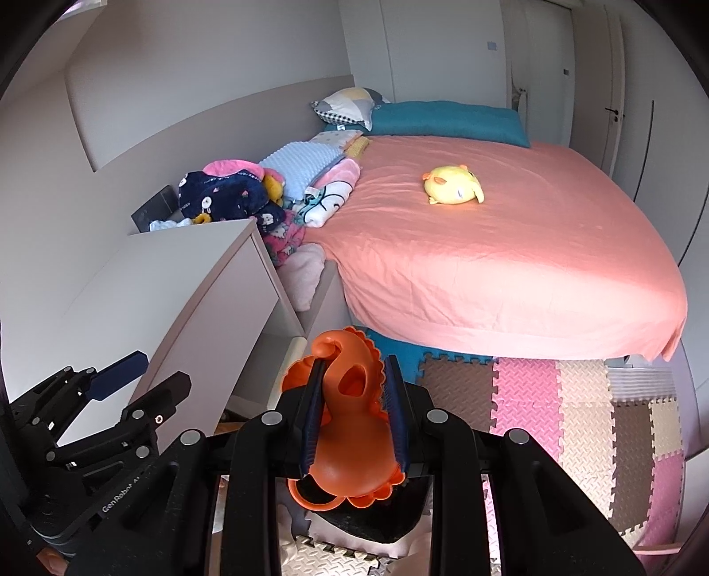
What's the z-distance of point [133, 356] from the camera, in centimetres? 14.6 centimetres
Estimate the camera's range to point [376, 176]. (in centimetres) 109.1 centimetres
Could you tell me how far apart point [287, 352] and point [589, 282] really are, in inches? 34.5 inches
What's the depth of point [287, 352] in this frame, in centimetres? 60.7 centimetres
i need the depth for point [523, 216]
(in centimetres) 77.9 centimetres
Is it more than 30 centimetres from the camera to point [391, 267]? yes
